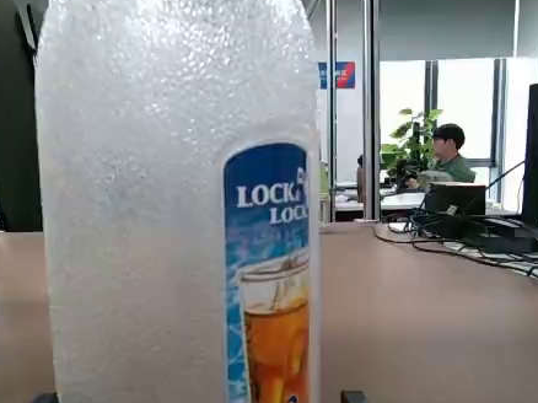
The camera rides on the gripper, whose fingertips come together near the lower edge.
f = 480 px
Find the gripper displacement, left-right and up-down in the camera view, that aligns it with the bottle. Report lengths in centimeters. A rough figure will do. Left: 0 cm and up: 6 cm.
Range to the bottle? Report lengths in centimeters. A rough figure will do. 12 cm.
